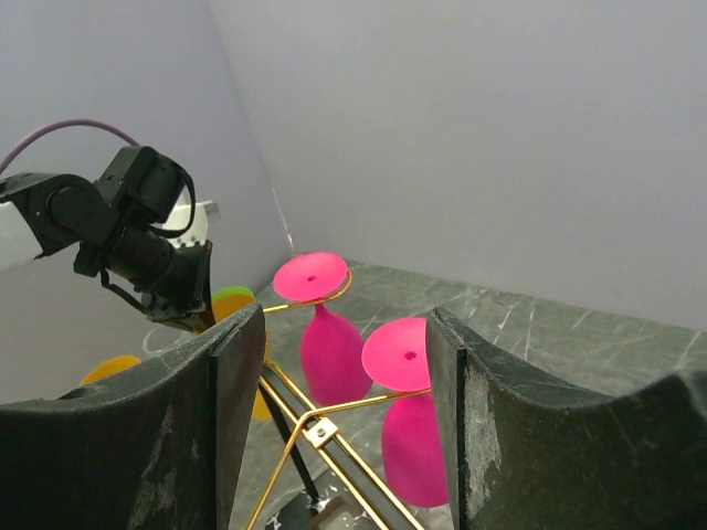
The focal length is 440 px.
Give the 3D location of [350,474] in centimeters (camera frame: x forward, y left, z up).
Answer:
(28.0, 0.7, -13.8)

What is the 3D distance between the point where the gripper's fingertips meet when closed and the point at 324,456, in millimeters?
185

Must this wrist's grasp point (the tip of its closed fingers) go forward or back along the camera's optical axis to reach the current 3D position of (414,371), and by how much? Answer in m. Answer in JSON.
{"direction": "forward", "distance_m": 0.170}

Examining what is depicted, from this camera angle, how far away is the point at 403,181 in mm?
785

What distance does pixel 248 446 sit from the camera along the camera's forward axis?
2.083 ft

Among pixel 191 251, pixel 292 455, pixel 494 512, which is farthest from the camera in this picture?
pixel 191 251

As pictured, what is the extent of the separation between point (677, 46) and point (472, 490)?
0.579m

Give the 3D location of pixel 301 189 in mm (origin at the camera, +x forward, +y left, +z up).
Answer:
(939, 131, 157)

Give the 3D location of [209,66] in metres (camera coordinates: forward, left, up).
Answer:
(0.795, 0.281, 0.360)

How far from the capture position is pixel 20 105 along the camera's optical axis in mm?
567

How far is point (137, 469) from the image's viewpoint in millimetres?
70

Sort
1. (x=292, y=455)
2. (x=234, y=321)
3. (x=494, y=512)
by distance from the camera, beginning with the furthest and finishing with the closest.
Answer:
(x=292, y=455) > (x=234, y=321) > (x=494, y=512)

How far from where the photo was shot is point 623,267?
0.663 m

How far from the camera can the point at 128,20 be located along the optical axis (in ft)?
2.174

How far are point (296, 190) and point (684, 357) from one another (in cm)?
75.1

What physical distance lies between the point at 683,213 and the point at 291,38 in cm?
65.0

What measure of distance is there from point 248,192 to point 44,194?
0.582m

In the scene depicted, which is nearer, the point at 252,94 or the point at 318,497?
the point at 318,497

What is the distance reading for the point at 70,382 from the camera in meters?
0.678

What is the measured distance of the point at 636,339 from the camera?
66.3 centimetres

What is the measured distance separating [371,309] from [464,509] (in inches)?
29.05

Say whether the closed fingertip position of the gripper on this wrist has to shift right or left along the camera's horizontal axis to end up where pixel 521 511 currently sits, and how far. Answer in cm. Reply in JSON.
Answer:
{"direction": "right", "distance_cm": 2.9}

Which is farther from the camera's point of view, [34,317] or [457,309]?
[457,309]

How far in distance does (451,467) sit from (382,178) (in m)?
0.722

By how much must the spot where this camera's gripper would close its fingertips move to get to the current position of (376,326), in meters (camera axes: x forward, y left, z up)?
(0.646, -0.029, -0.101)

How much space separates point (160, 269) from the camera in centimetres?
46.1

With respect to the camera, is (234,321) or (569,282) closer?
(234,321)
